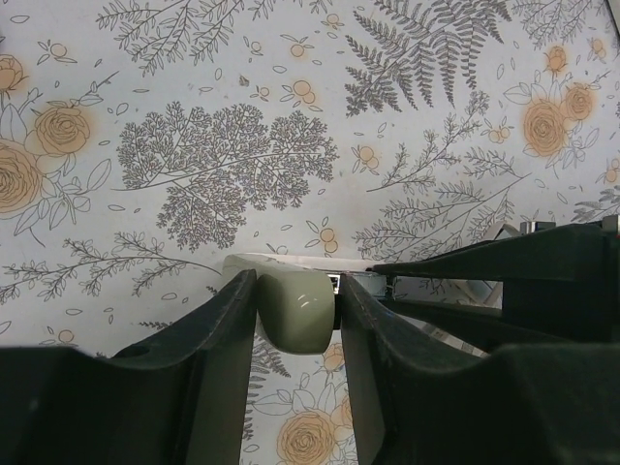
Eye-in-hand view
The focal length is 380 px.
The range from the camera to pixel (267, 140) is 24 cm.
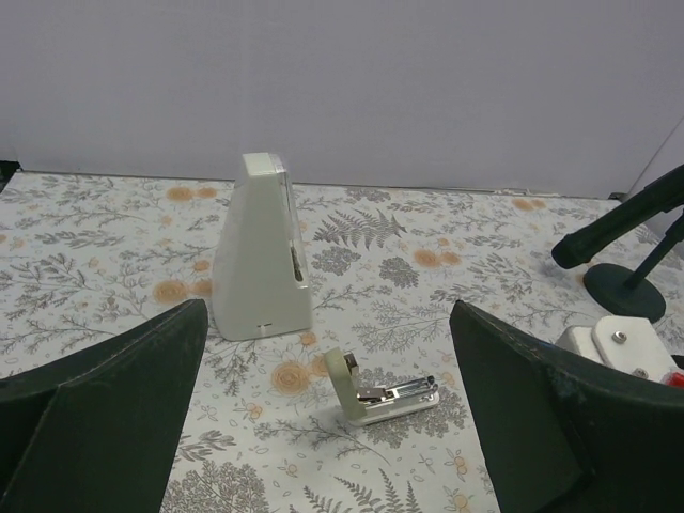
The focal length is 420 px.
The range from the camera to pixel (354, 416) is 39 cm.
